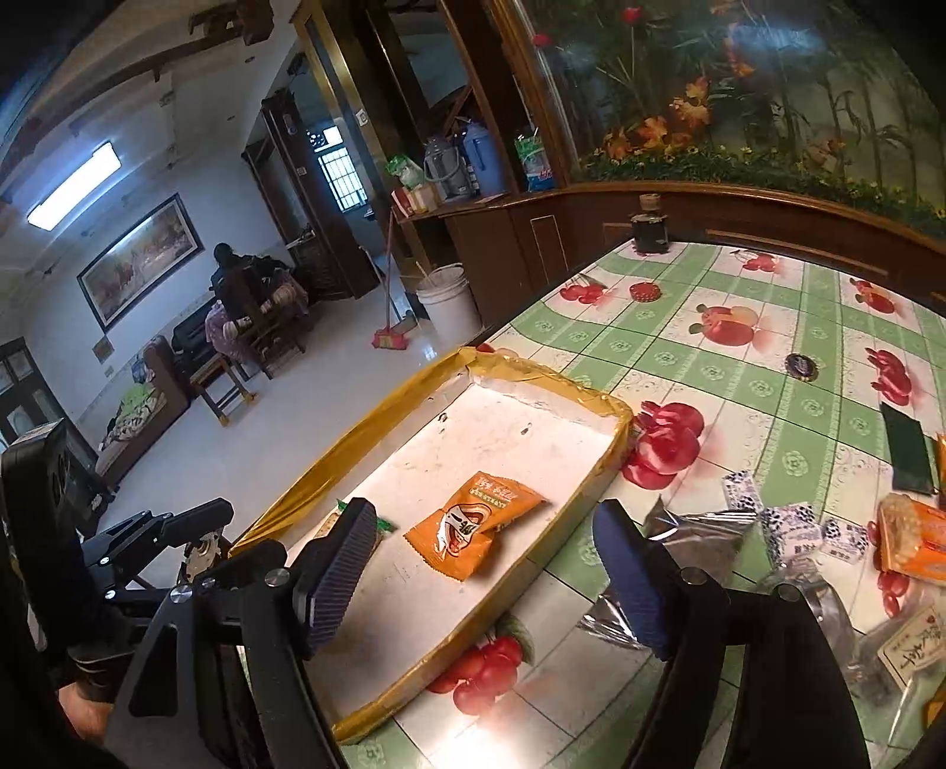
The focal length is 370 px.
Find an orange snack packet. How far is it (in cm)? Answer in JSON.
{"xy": [454, 538], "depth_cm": 22.3}
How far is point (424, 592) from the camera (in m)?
0.215
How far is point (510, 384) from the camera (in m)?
0.322
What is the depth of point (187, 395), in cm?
327.1
